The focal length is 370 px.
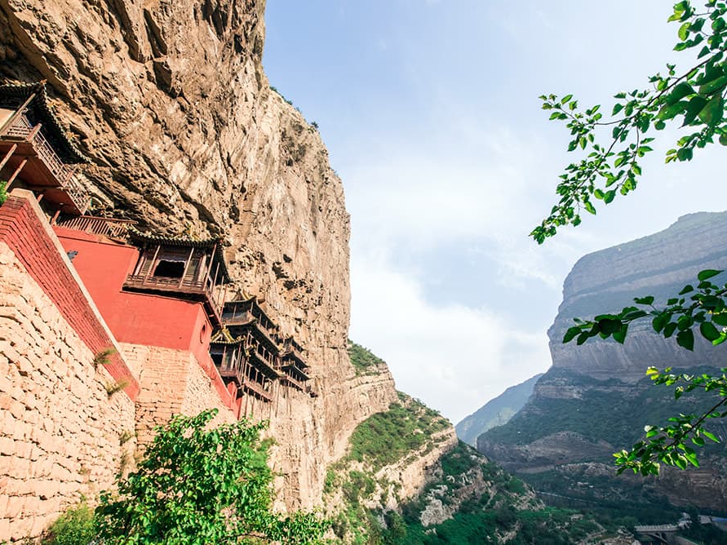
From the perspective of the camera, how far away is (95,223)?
606 inches

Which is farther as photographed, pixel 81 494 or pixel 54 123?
pixel 54 123

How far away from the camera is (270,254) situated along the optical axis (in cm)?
3132

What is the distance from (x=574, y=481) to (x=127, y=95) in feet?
305

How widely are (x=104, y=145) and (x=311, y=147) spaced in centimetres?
3188

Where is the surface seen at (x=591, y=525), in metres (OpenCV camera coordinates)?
(29.49, 32.91, 48.77)

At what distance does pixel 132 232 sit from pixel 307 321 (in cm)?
2603

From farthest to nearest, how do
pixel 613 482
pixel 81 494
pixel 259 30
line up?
pixel 613 482 > pixel 259 30 > pixel 81 494

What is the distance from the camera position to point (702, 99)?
250 cm

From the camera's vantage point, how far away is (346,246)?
61770mm

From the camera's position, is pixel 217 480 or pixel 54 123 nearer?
pixel 217 480

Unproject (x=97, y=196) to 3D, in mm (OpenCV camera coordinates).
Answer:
(-12246, -3499, 16275)

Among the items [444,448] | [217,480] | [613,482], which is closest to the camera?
[217,480]

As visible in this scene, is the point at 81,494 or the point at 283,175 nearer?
the point at 81,494

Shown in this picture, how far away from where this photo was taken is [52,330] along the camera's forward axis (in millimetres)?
5928

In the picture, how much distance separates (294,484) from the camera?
25.0 meters

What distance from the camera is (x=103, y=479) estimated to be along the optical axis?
809 centimetres

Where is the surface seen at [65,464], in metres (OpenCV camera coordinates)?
(-5.53, 3.56, 6.55)

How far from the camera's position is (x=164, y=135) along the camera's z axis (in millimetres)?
17988

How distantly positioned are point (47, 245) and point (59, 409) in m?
2.90

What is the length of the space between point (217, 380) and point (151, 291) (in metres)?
5.06

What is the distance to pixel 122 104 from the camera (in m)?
15.4

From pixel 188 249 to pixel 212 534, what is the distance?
40.2 feet
